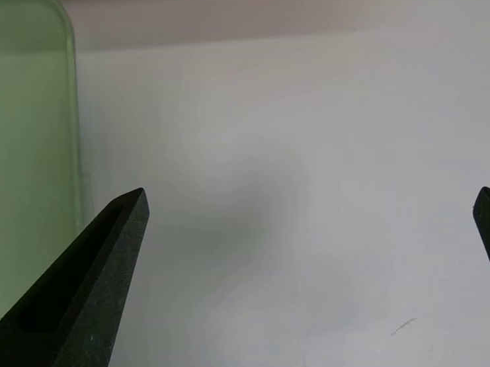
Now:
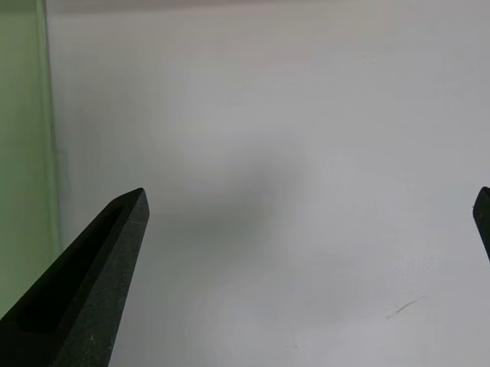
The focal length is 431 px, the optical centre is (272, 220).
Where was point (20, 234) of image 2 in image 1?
[48, 252]
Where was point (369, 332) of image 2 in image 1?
[375, 347]
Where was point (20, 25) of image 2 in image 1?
[51, 61]
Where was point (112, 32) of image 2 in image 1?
[133, 67]
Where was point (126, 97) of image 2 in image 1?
[146, 126]
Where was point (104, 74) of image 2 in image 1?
[126, 105]
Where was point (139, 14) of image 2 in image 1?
[159, 49]
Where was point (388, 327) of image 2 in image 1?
[393, 341]
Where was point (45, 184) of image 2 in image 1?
[72, 206]
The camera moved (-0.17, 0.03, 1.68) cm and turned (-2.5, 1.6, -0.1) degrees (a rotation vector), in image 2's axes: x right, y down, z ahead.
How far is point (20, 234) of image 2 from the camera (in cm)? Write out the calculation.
In image 1: (48, 252)
Lens distortion: small
With the camera's turn undone = (48, 252) rotated by (2.5, -1.6, 0.1) degrees = (33, 233)
Disparity in x = 33 - 20 = 13 px
Pixels from centre = 33 - 272 = -239 px
Depth = (focal length * move right - pixels from centre * move ahead) / disparity = (431 * (-0.17) - (-239) * 1.68) / 13 = (-73.27 - (-401.52)) / 13 = 328.25 / 13 = 25.2 cm
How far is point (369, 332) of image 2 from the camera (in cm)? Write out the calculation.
In image 1: (375, 347)
Lens distortion: small
With the camera's turn undone = (375, 347) rotated by (2.5, -1.6, 0.1) degrees = (361, 326)
Disparity in x = 361 - 369 = -8 px, too small to triangulate
Depth by eye ≈ 26.4 cm
